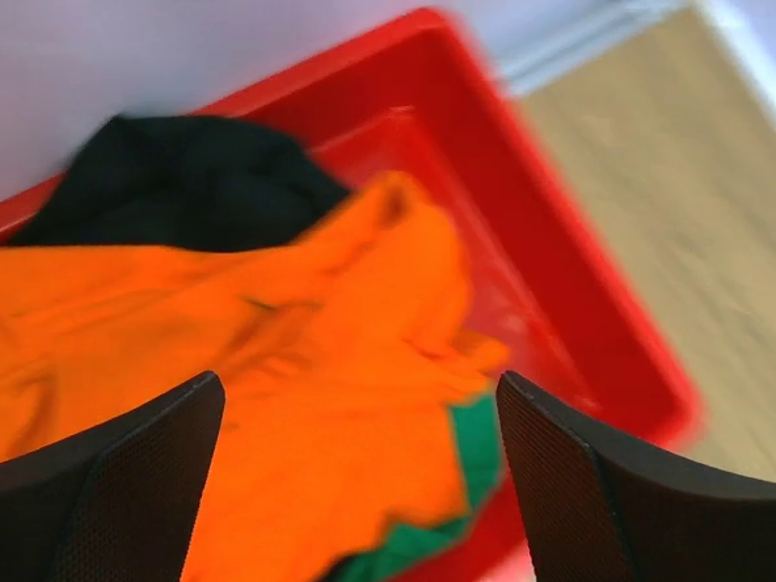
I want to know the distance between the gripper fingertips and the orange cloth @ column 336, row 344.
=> 83 millimetres.
